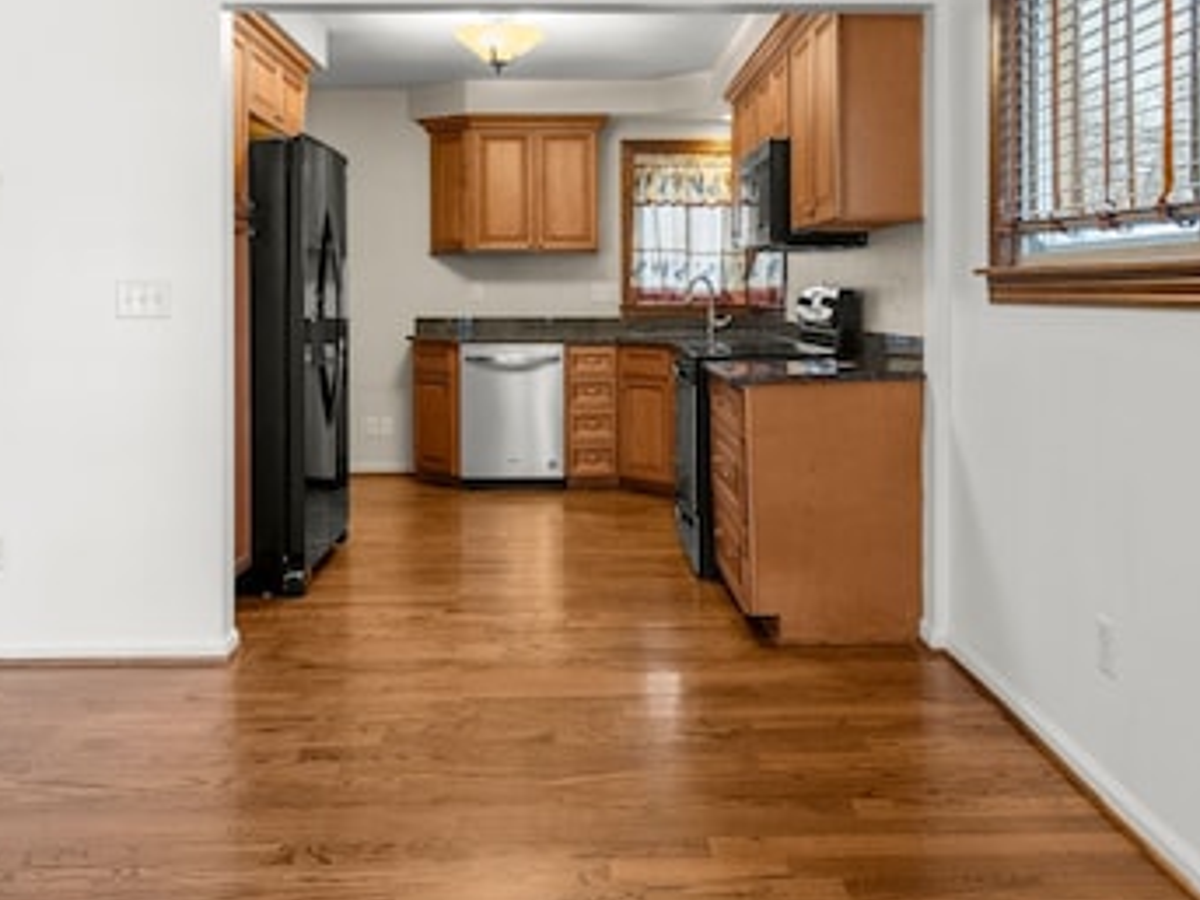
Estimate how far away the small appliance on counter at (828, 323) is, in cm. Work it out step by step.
Endpoints: (838, 287), (838, 358)
True size: about 28.7 cm
Size in pixels = 358 - 287 = 71 px
Focal length: about 1190 px
Depth = focal length * true size / size in pixels = 1190 * 28.7 / 71 = 481.0 cm
